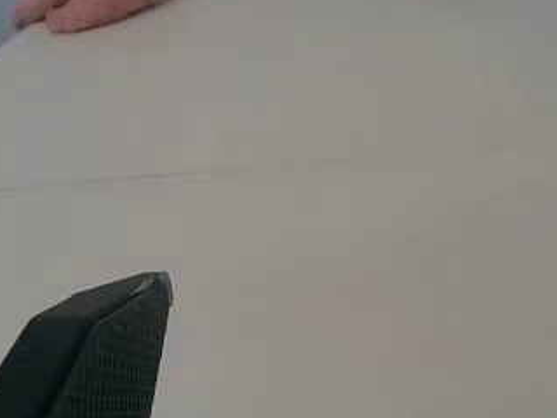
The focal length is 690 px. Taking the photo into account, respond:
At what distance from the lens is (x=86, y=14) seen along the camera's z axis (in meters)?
0.597

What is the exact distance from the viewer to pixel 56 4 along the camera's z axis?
0.628 meters

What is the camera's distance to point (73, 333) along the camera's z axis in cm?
7.5

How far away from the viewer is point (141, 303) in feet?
0.298

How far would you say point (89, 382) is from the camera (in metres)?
0.074

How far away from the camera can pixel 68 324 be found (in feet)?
0.256

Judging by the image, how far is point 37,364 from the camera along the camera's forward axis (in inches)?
2.81
